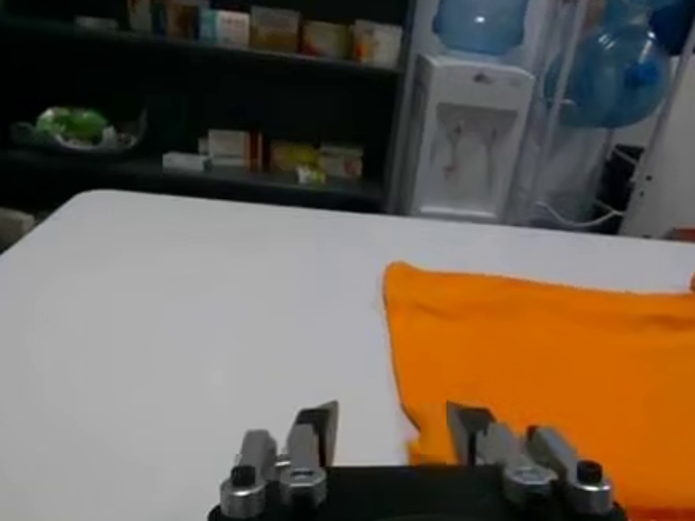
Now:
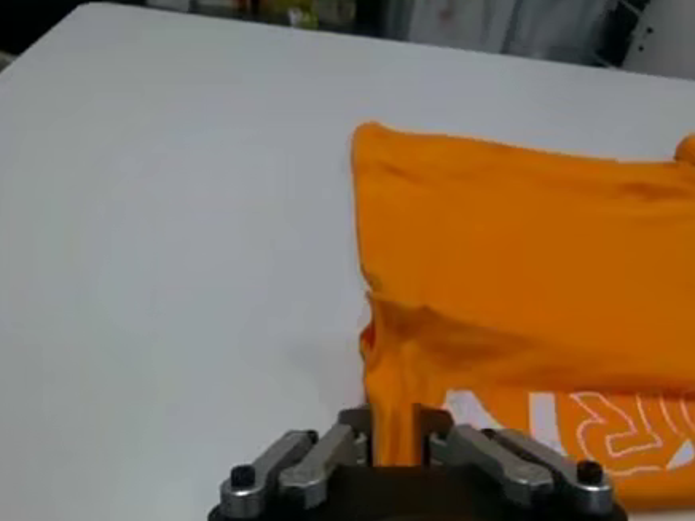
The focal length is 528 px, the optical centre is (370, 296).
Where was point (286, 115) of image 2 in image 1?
[294, 318]
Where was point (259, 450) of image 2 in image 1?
out of view
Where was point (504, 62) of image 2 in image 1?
[530, 235]
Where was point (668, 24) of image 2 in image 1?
[664, 171]
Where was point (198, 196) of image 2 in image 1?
[178, 451]
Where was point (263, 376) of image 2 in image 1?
out of view
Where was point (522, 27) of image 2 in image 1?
[524, 178]
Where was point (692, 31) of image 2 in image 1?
[688, 176]
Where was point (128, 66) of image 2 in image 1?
[118, 260]
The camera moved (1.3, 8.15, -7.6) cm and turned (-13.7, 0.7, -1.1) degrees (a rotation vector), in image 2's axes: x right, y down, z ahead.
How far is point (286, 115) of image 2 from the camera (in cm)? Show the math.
Match in image 1: (294, 318)
Lens distortion: small
With the camera's turn undone = (294, 318) rotated by (13.7, -0.7, 1.1) degrees = (287, 189)
Parallax in y = 189 - 115 = 74 px
Pixels from centre = 189 - 296 = -107 px
Depth = (focal length × move down - pixels from centre × move ahead) / parallax = (528 × 8.15 - (-107) × (-7.6)) / 74 = (4303.2 - 813.2) / 74 = 3490 / 74 = 47.2 cm
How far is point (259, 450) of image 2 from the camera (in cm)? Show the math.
Match in image 1: out of view, so can't triangulate
Depth by eye ≈ 23.4 cm
